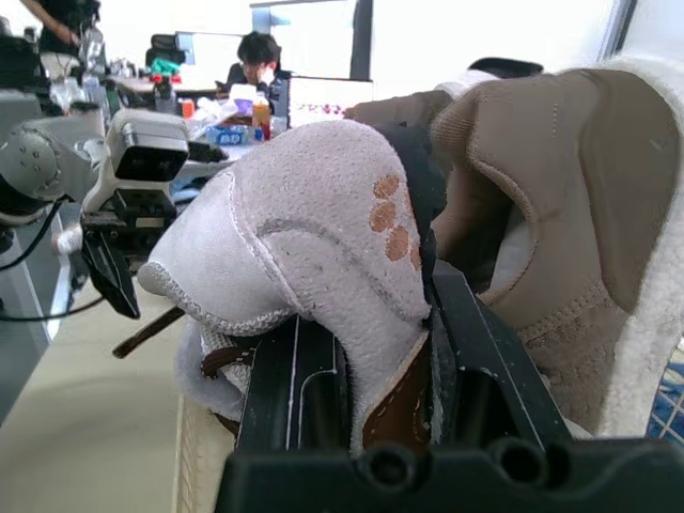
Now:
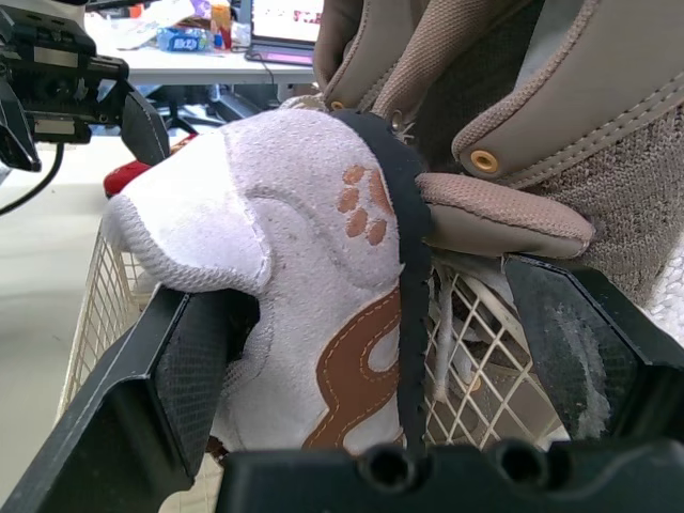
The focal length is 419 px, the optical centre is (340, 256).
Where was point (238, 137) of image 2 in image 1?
moved
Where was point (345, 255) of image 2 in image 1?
moved
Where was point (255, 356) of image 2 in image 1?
hidden
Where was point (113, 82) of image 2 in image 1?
hidden
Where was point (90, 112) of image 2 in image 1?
hidden
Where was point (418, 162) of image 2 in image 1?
moved
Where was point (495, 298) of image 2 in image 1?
hidden
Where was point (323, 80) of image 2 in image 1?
hidden
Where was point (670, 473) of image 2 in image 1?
on the gripper
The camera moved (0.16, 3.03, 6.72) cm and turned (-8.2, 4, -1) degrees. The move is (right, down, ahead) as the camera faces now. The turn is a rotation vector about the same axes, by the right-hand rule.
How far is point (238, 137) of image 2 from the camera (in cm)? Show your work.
Same point in image 1: it moved, so can't triangulate
Estimated depth: about 8.1 cm
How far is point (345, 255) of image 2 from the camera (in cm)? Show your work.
Same point in image 1: it moved, so can't triangulate
Estimated depth: about 8.4 cm
